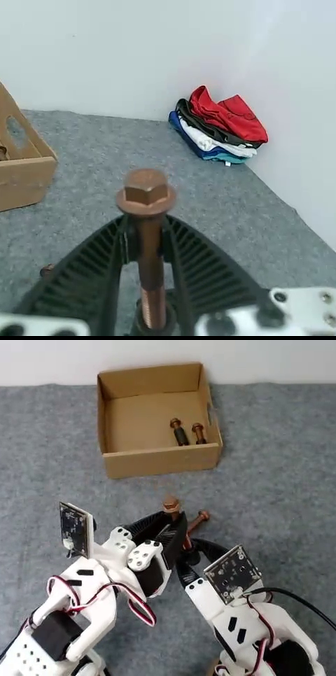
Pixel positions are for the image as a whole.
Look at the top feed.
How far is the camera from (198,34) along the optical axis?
634mm

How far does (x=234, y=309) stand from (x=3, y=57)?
0.48m

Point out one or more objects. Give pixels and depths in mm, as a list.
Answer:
- copper bolt (146, 231): 111 mm

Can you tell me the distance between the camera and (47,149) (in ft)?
1.14

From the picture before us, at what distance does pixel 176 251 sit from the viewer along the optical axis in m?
0.10

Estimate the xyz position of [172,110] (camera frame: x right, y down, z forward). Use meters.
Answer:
(0.011, -0.134, 0.741)

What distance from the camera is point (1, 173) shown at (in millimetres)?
292

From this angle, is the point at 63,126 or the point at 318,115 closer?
the point at 63,126

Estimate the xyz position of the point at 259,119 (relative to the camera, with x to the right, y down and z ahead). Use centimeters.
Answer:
(21.5, -11.3, 74.5)

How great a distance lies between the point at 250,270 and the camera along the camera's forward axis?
0.45 meters

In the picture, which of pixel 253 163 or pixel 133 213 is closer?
pixel 133 213

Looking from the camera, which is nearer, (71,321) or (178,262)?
(71,321)

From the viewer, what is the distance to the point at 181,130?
70.3 cm

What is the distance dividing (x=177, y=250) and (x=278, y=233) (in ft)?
1.71

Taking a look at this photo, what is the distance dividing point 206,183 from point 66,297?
0.52m

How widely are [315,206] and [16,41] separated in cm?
61.8

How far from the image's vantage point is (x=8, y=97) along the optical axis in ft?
1.27

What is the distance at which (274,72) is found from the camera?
71.3 centimetres
